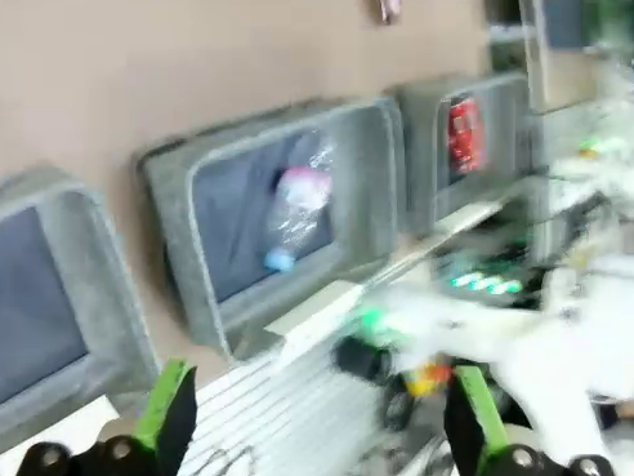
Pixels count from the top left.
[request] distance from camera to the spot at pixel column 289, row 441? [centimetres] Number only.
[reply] 86.7
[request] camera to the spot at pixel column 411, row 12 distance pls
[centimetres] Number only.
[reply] 68.6
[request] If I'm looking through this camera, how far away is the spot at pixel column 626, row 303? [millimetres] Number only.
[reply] 1690
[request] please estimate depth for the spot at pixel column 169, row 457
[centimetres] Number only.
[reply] 10.4
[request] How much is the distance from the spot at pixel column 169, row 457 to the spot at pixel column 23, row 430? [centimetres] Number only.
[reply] 37.3
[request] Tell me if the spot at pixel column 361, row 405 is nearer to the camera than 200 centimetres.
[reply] Yes
